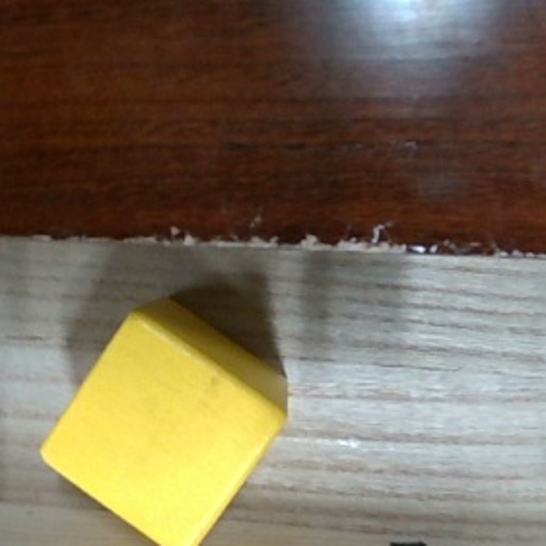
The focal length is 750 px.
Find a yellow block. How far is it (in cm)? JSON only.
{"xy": [177, 412], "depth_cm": 19.7}
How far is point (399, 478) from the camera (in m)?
0.241
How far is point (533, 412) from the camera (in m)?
0.236
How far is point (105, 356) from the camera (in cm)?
19.9
